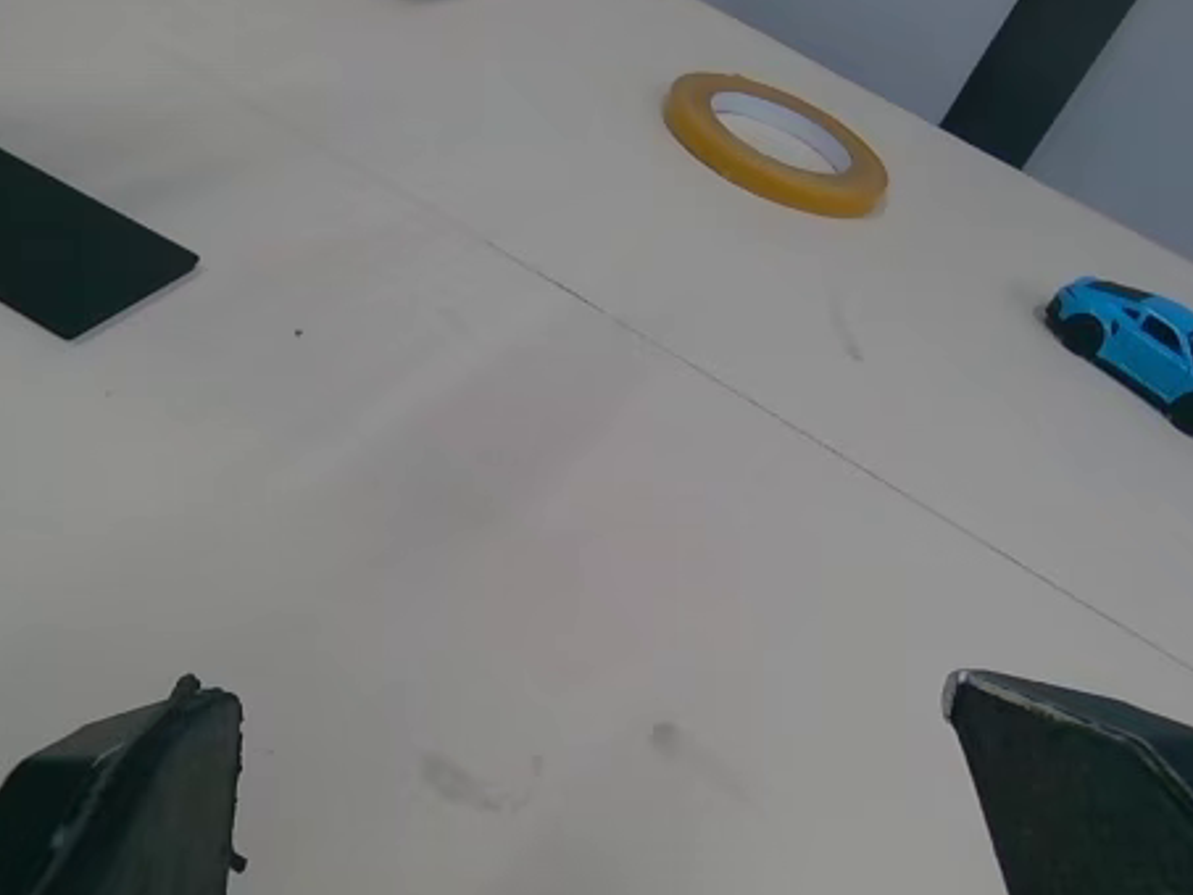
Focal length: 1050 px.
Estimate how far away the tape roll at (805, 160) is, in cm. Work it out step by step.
Physical size ≈ 11.2 cm
Endpoints: (669, 92), (881, 198)
Size in the image = √((881 - 669)² + (198 - 92)²) = 237 px
Distance = focal length × physical size / size in the image = 1050 × 11.2 / 237 = 49.6 cm
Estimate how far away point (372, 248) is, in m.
0.335
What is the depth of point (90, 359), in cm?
25.7
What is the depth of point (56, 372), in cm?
25.0
